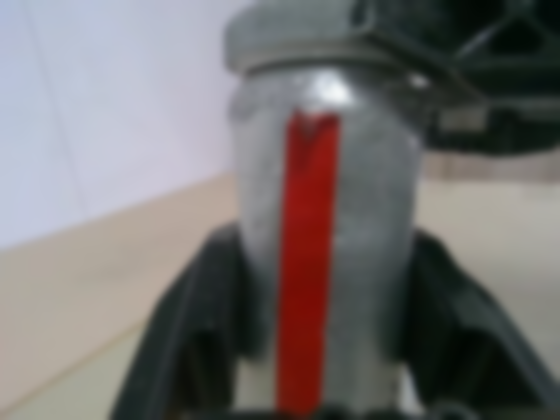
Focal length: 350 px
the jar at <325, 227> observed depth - 0.064 metres
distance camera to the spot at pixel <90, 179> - 0.654 metres
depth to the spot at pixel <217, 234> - 0.081 metres
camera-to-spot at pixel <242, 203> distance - 0.073 metres
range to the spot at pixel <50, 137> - 0.597 metres
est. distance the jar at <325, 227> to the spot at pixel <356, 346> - 0.026 metres
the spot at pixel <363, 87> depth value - 0.061 metres
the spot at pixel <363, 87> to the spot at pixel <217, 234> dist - 0.045 metres
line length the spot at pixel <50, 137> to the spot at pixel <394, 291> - 0.690 metres
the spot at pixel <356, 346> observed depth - 0.070 metres
